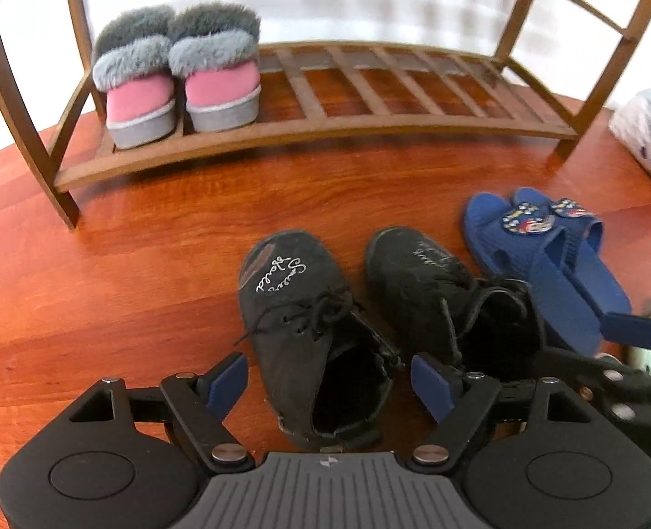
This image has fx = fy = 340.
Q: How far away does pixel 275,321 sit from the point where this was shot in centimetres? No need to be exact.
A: In camera coordinates, pixel 275,321 has a depth of 20 centimeters.
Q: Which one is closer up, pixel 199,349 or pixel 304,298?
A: In the depth comparison of pixel 199,349 and pixel 304,298, the closer one is pixel 304,298.
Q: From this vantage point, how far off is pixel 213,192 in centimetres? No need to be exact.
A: From the look of it, pixel 213,192 is 31 centimeters from the camera.
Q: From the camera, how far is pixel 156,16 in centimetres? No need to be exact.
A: The camera is separated from pixel 156,16 by 23 centimeters.
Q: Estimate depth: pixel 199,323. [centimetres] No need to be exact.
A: The range from the camera to pixel 199,323 is 24 centimeters.
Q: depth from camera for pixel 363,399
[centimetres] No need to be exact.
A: From the lens, pixel 363,399 is about 15 centimeters away.
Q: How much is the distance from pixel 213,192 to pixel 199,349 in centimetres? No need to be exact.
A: The straight-line distance between pixel 213,192 and pixel 199,349 is 15 centimeters.
